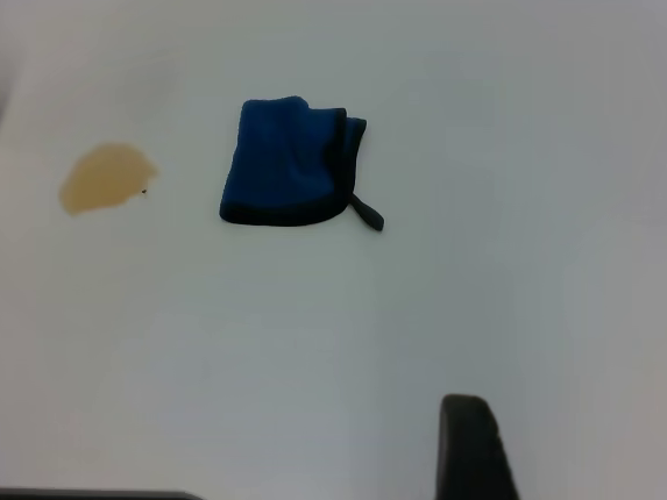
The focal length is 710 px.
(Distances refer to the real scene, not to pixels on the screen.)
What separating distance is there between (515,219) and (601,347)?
0.390 ft

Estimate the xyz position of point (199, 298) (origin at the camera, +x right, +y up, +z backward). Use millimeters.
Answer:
(-101, -37, -534)

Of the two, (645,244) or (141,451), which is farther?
(645,244)

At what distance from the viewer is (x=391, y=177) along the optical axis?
58.8 centimetres

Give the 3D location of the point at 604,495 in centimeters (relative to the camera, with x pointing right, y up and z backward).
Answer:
(17.0, -15.5, -45.0)

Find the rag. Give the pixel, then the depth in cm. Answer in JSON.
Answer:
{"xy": [290, 178], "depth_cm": 58.0}

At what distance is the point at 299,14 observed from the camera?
27.45 inches

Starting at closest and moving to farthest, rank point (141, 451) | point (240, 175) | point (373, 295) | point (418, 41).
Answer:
point (141, 451)
point (373, 295)
point (240, 175)
point (418, 41)

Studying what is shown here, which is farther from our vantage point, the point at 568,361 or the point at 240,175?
the point at 240,175

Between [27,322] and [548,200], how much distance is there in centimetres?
41.2

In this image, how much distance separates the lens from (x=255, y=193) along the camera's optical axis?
573 mm

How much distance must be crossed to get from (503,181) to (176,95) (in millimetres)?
301

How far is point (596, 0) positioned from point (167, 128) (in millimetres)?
427

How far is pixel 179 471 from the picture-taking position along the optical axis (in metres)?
0.47

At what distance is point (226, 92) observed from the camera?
2.118ft

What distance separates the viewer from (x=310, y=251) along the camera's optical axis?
55.3 centimetres

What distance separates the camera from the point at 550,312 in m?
0.52

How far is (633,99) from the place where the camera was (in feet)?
2.04
